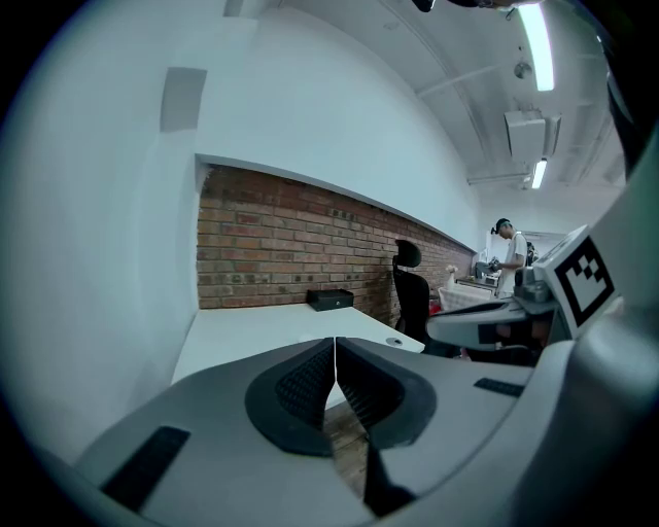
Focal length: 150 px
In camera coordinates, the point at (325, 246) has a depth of 0.933 m.
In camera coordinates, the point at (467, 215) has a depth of 2.429 m.
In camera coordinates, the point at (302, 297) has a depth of 0.880 m.
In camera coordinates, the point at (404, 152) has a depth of 1.064 m.
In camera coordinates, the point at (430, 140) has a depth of 1.366 m.
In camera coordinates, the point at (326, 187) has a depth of 0.806 m.
